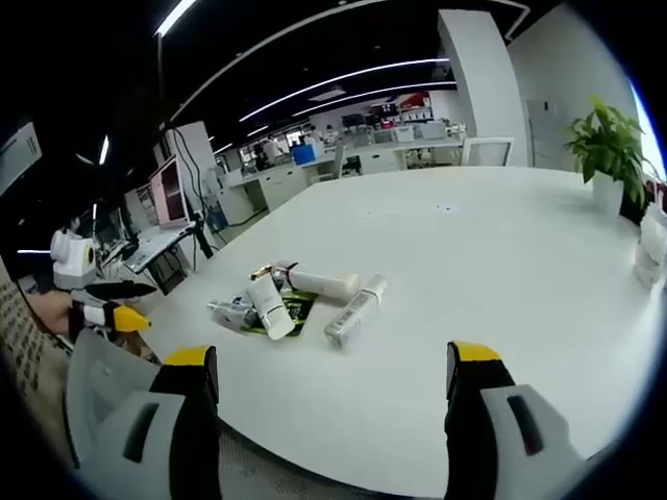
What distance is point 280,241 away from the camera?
2.083 ft

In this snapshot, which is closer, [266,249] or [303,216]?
[266,249]

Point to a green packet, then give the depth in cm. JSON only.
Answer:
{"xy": [296, 309], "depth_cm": 34.8}

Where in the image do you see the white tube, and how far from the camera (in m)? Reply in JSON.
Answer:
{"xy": [269, 304], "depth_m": 0.326}

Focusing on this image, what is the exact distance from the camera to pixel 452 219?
1.578 feet

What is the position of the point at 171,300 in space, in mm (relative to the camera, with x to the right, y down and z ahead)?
(-453, 144, 492)

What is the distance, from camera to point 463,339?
0.713 feet

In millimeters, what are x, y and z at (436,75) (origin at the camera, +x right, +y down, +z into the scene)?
(2659, -4418, 3743)

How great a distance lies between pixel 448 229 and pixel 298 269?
1.109 ft

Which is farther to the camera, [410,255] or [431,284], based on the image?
[410,255]

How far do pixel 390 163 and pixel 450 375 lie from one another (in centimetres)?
253.6

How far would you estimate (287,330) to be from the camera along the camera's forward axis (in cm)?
29.3

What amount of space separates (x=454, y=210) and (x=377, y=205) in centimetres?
25.1

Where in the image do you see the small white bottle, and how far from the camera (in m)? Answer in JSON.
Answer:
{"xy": [355, 309], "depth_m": 0.278}

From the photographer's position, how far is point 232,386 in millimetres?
235

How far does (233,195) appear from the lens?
139.45 inches

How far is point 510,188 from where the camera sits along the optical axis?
1.840 ft

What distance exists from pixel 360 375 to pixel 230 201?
395.7 cm

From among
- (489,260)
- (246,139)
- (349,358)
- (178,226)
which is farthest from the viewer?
(246,139)

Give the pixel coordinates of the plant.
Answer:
(607, 145)

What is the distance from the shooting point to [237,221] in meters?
3.743
